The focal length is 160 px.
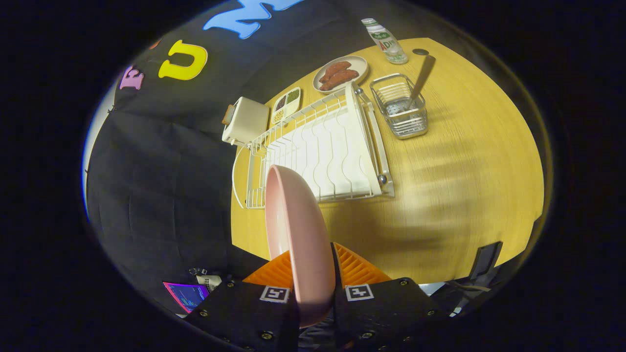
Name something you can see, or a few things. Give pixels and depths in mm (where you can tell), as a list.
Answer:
- rack (318,151): 389 mm
- spoon (421,78)
- bare table (464,171)
- basket (398,107): 260 mm
- plate (298,234): 87 mm

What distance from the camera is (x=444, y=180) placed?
21.1cm

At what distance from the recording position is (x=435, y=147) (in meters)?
0.227

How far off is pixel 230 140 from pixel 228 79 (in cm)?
38.8

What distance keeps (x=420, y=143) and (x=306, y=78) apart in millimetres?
570

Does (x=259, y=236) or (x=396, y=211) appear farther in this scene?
(x=259, y=236)

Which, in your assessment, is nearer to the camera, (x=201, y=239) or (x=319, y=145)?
(x=319, y=145)

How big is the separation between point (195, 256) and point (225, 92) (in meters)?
1.151

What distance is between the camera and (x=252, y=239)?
55.2 centimetres

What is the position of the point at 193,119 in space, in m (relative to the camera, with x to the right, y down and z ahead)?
(-0.805, -0.469, 0.728)

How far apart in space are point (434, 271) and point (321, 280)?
257mm

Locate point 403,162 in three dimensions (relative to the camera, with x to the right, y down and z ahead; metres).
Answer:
(0.159, -0.043, 0.265)

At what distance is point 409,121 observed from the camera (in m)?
0.221

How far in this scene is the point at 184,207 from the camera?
0.764 meters

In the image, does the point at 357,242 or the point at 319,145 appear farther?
the point at 319,145

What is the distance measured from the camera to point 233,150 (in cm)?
110.9

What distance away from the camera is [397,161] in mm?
273

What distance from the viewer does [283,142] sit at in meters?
0.506
